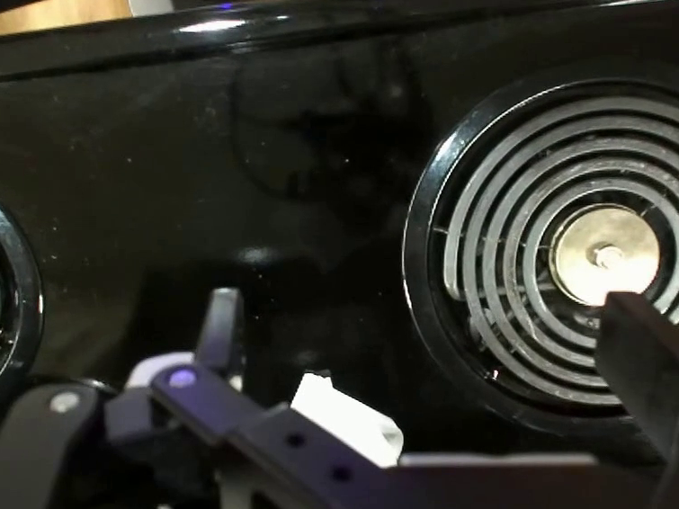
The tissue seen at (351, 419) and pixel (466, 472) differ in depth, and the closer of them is pixel (466, 472).
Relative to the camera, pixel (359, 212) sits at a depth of 408 mm.
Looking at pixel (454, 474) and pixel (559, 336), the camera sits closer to pixel (454, 474).
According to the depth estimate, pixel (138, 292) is 415 mm from the camera.
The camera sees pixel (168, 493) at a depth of 116 mm.
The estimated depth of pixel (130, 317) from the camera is 418 mm.
